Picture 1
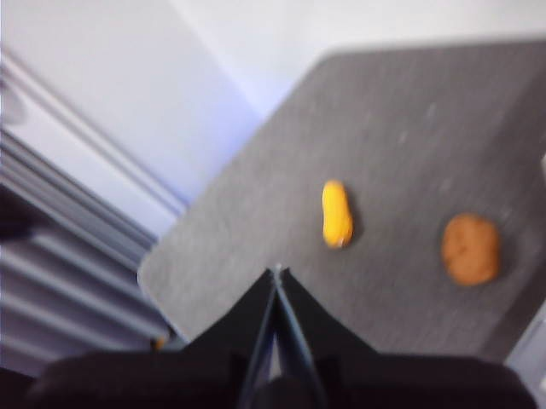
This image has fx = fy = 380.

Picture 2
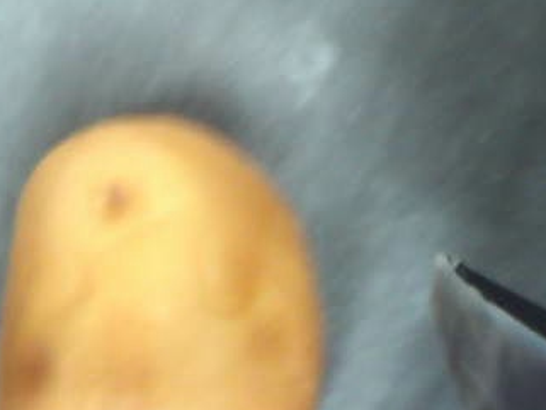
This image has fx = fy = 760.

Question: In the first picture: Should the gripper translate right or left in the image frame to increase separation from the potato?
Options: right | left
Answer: left

